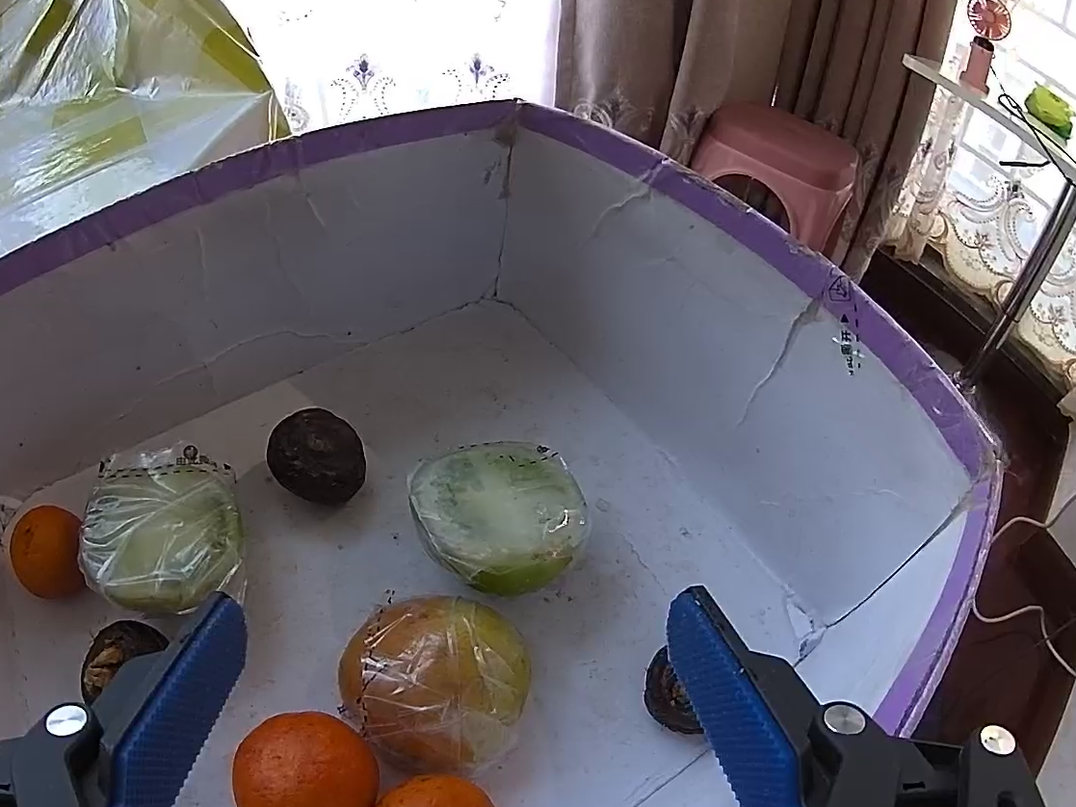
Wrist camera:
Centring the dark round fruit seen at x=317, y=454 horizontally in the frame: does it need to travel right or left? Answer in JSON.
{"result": "right"}

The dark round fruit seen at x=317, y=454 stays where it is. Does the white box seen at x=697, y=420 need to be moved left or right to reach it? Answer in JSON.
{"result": "left"}

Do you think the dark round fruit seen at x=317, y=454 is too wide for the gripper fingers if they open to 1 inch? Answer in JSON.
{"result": true}

